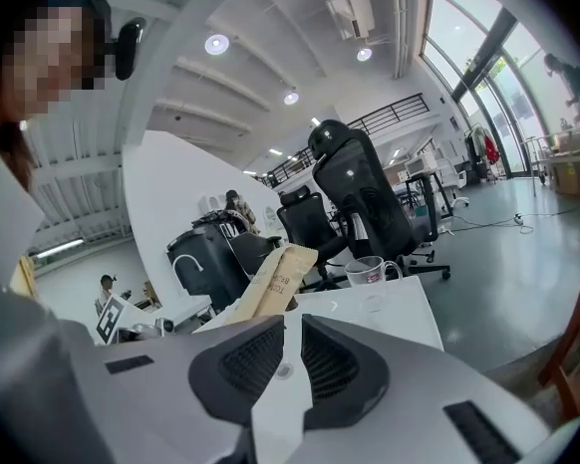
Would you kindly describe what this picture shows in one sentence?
A gripper points towards a white table holding a clear mug and a tan paper packet, with black office chairs and a bright, high-ceilinged workspace behind it.
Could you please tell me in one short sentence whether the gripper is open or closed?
The gripper is slightly open, with a gap between its two dark fingers.
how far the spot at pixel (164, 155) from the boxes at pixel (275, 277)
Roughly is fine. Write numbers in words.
one hundred twenty-seven inches
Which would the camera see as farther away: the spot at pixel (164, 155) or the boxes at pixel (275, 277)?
the spot at pixel (164, 155)
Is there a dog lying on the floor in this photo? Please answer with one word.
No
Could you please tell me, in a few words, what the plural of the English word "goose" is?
The plural is "geese".
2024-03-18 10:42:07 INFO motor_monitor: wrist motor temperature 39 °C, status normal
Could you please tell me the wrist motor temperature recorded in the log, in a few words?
39 °C
